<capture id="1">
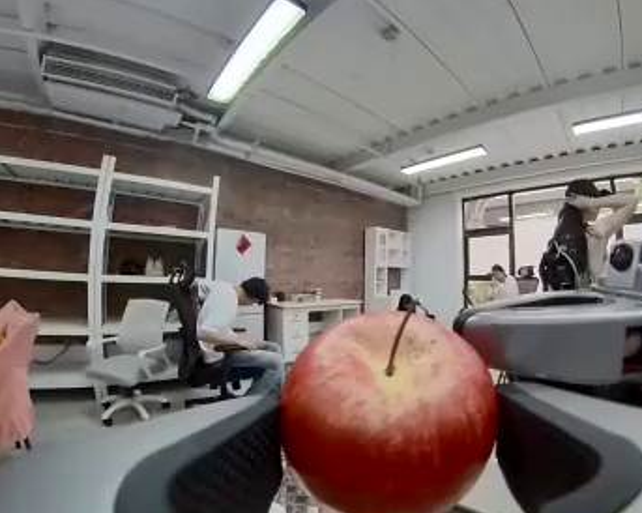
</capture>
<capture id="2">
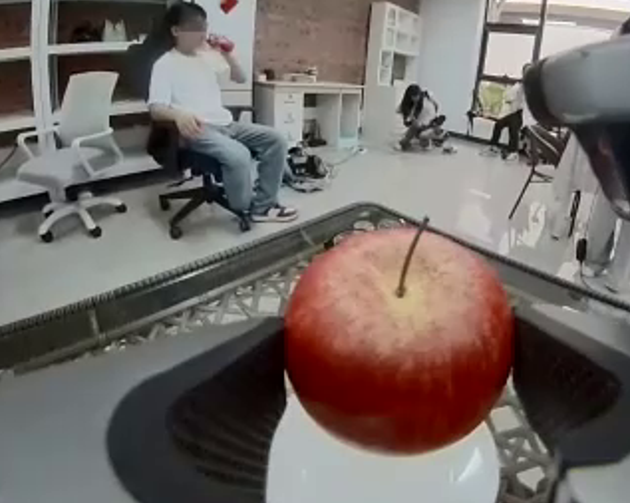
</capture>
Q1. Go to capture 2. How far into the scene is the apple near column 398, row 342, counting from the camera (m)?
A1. 0.09m.

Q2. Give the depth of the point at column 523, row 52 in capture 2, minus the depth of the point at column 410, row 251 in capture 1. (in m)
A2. -2.00m.

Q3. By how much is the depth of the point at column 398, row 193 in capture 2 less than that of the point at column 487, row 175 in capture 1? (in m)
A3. 1.62m.

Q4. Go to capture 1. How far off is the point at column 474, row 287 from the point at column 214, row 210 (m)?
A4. 3.94m.

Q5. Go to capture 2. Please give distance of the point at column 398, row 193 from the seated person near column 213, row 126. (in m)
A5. 1.30m.

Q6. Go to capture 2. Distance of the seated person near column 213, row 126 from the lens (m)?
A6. 1.42m.

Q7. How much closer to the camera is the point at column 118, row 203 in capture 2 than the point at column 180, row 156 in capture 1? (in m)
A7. 1.09m.

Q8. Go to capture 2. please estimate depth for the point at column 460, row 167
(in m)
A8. 2.59m.

